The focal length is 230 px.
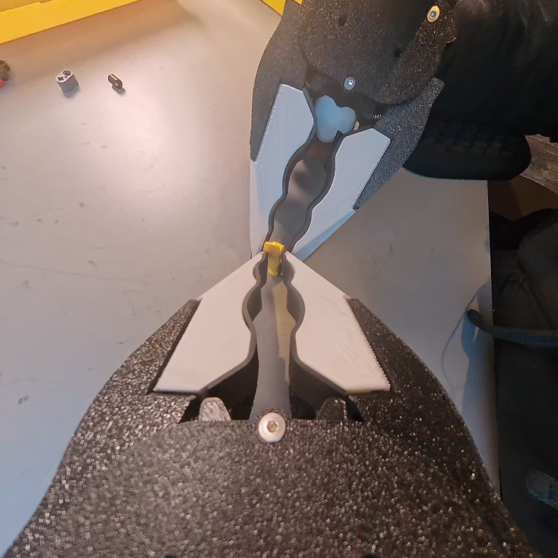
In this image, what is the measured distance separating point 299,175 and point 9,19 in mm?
258

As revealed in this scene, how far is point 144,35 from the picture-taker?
0.229m

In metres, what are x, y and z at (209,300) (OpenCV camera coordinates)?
(-0.028, 0.009, 0.095)

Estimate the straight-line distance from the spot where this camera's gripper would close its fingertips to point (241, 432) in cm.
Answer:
11.2

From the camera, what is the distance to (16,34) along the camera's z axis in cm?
19.6

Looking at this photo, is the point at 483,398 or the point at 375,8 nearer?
the point at 375,8

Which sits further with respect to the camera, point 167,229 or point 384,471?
point 167,229

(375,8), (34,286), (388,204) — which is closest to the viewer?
(375,8)

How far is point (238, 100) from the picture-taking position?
0.750 ft

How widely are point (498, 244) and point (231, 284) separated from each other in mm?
285

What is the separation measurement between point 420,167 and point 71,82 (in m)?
0.323

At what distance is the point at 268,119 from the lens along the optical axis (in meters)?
0.130

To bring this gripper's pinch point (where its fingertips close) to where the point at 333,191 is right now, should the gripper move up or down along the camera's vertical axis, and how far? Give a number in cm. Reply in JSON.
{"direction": "up", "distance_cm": 3.8}

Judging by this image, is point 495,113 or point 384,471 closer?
point 384,471

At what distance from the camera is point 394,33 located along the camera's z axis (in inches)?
4.41

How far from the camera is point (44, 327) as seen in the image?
0.479 ft

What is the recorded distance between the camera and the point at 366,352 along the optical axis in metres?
0.074

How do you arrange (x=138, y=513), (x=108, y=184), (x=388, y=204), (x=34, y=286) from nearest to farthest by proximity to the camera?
(x=138, y=513) → (x=34, y=286) → (x=108, y=184) → (x=388, y=204)

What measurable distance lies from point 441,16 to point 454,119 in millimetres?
181

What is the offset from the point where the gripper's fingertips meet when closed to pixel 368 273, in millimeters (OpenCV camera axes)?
(76, 10, 48)

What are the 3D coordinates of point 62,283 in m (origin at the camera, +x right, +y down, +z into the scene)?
(-0.143, 0.003, 0.155)

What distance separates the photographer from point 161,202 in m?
0.184

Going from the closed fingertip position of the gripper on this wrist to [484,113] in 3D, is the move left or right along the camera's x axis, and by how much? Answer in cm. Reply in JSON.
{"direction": "right", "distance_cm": 20.8}

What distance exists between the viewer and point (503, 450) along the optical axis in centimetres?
16.6

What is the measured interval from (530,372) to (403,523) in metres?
0.186

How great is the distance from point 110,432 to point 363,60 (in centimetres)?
17.6

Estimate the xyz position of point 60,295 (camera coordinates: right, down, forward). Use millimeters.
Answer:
(-142, 11, 153)
